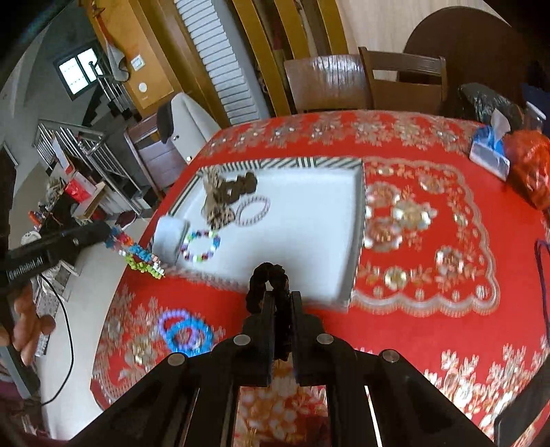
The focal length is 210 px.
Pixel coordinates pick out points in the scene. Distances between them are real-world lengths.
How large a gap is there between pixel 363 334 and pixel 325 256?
105 millimetres

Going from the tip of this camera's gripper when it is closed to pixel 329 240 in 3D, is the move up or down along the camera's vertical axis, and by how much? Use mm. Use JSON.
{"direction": "up", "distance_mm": 41}

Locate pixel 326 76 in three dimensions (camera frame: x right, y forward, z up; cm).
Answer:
(21.3, 69.0, 72.9)

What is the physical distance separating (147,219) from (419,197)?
2.249 metres

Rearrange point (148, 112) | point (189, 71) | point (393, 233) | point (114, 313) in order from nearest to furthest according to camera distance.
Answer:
1. point (393, 233)
2. point (114, 313)
3. point (189, 71)
4. point (148, 112)

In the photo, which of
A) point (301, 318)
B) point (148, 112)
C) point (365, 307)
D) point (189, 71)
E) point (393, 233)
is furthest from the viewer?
point (148, 112)

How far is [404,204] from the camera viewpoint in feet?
0.888

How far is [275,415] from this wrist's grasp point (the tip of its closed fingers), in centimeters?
14.8

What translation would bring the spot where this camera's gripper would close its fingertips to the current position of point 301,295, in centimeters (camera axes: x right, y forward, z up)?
(2.7, 11.0, -2.2)

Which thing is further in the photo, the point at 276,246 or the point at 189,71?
the point at 189,71

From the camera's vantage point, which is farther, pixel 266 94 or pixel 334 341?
pixel 266 94

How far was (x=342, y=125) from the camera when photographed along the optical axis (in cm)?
43.9

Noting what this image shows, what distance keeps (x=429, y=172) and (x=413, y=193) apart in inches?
3.01

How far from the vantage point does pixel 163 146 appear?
0.830m

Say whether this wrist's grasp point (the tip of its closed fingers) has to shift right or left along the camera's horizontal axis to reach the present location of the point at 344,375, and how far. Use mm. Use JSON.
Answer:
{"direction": "right", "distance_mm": 22}

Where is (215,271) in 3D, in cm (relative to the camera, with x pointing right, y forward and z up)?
(-8.8, 29.2, -3.9)

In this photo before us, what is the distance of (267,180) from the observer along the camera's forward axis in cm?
37.5

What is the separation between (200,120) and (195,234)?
68.4 centimetres

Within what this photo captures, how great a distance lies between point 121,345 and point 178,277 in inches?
6.71

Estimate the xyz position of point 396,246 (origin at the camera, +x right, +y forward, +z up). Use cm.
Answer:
(15.2, 24.0, -0.2)

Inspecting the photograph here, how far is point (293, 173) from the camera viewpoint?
35.6cm

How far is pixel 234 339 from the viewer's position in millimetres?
79

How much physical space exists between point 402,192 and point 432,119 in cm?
36.2

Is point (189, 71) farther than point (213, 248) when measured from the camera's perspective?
Yes

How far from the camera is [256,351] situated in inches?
2.96

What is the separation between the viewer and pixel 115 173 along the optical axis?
1.708 metres

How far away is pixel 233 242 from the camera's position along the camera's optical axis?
0.312 meters
